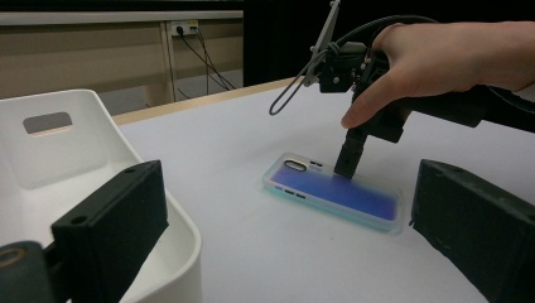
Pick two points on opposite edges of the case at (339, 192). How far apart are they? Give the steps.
Real size ~ 15.2 cm
Opposite edges: (270, 168), (398, 213)
Size in pixels = sqrt((398 - 270)**2 + (213 - 168)**2) = 136 px
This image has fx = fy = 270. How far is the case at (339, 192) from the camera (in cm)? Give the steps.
Distance = focal length * real size / size in pixels = 270 * 15.2 / 136 = 30.2 cm
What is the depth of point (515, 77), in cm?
21.0
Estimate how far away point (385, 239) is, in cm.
25.9
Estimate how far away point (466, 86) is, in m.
0.217
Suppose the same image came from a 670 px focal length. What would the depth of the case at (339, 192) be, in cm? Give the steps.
Distance = focal length * real size / size in pixels = 670 * 15.2 / 136 = 74.9 cm
